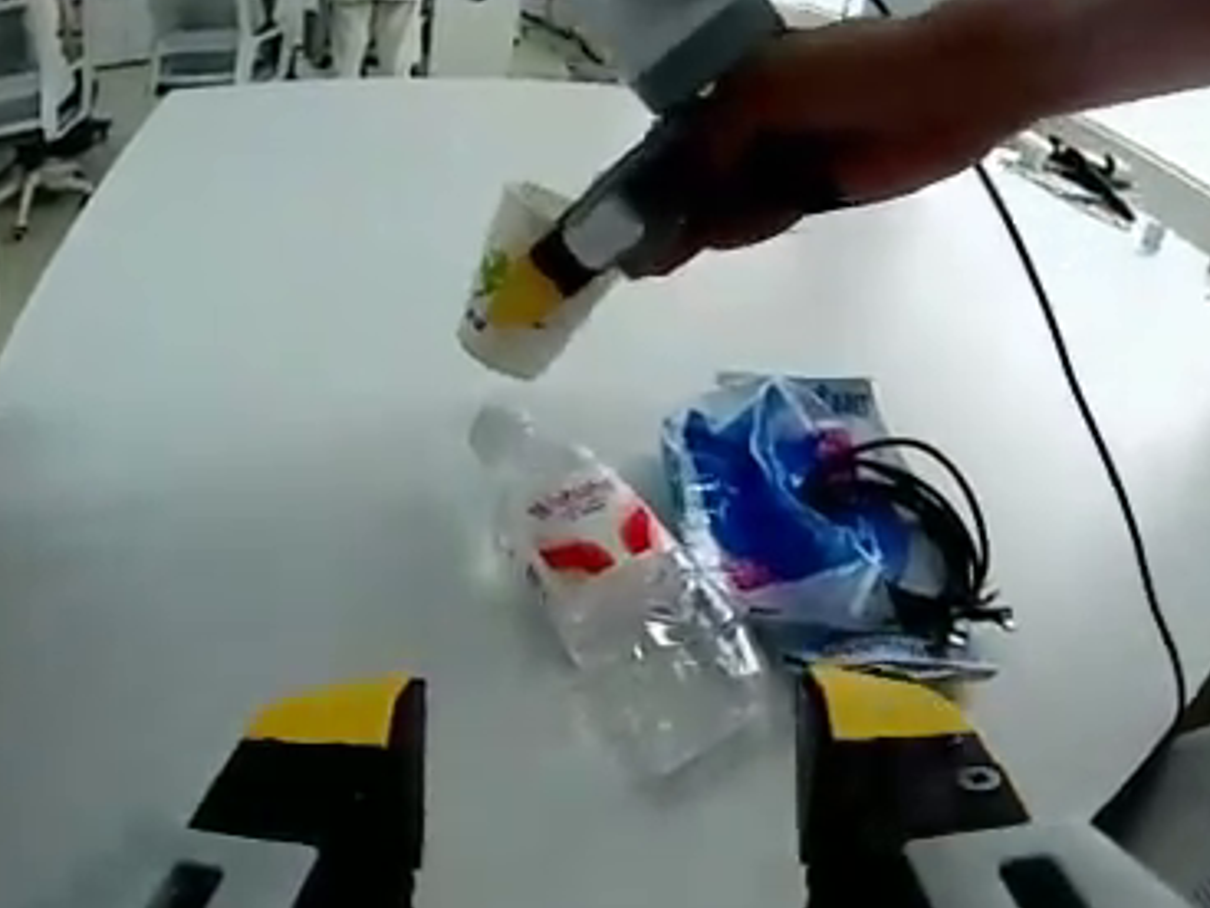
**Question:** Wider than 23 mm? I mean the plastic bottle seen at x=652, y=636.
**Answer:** Yes

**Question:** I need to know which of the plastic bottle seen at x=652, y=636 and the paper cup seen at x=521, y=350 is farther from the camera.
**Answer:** paper cup

